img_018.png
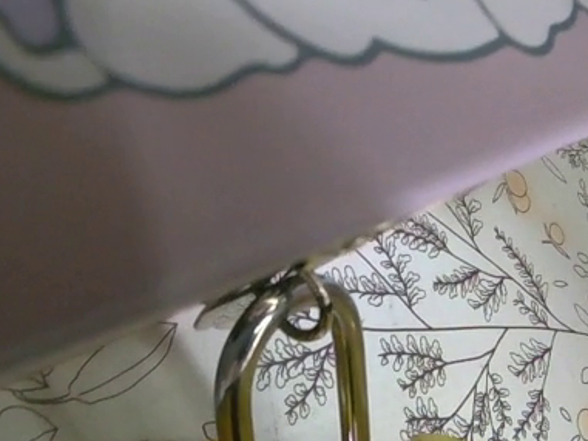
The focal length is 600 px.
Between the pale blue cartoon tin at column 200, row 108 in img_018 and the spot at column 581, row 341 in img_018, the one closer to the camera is the pale blue cartoon tin at column 200, row 108 in img_018.
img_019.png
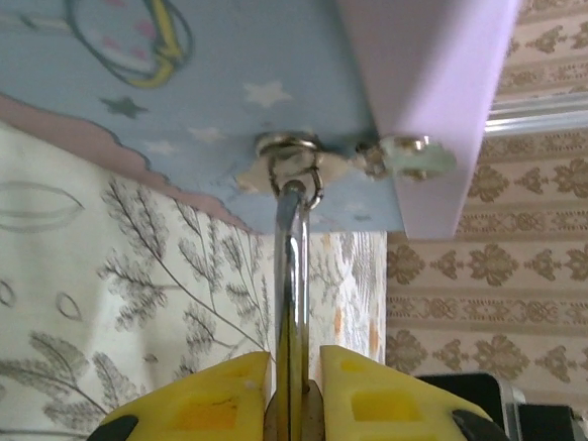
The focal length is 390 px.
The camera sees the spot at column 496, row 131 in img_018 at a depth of 46 mm.
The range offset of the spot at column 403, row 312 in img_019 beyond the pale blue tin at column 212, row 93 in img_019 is 579 mm.
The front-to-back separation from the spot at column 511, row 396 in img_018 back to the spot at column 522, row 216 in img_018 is 26 mm.
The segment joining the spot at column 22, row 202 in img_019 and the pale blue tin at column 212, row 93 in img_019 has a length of 42 mm.
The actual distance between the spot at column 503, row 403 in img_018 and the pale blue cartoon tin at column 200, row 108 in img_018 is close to 133 mm.
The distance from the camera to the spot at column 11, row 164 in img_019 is 66 mm.
